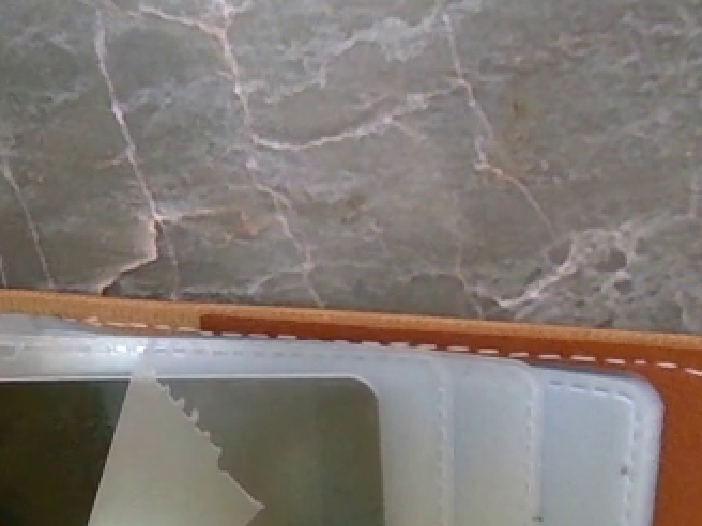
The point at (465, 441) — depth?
It's about 8 cm away.

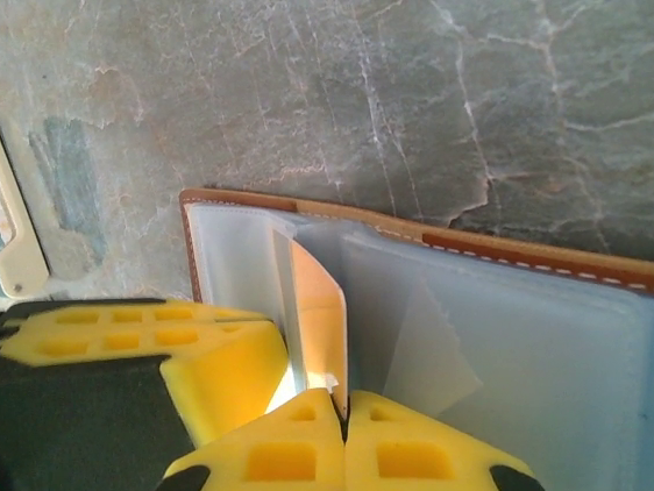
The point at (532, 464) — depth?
It's about 8 cm away.

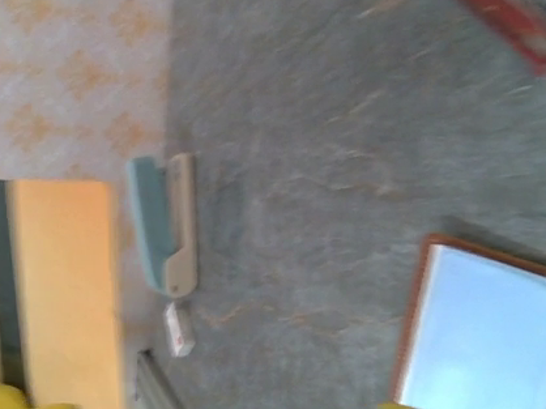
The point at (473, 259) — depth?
It's about 22 cm away.

